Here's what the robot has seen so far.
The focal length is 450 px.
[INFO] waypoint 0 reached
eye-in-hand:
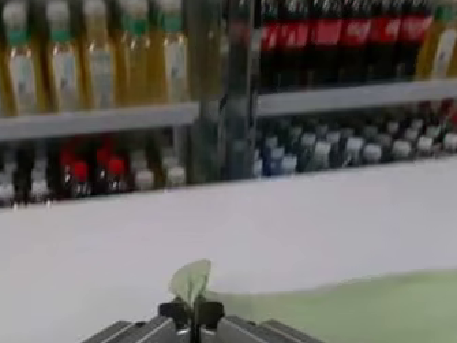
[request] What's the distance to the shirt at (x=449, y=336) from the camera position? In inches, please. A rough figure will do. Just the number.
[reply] 11
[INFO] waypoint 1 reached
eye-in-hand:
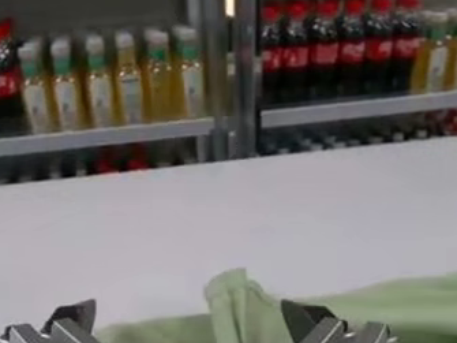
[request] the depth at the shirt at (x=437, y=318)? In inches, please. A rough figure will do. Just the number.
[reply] 10
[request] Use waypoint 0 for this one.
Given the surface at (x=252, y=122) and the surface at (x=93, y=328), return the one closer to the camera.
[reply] surface at (x=93, y=328)
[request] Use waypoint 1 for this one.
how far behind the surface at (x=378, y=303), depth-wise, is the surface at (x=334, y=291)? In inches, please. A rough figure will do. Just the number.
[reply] 2
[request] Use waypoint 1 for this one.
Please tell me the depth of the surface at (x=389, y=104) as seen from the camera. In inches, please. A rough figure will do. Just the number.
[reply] 47
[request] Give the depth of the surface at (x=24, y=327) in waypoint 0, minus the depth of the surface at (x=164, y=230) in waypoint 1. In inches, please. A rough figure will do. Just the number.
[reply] -7
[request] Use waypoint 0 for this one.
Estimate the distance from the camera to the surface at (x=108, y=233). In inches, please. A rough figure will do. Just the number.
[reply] 13
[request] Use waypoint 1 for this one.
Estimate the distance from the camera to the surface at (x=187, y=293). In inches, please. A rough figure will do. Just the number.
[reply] 13
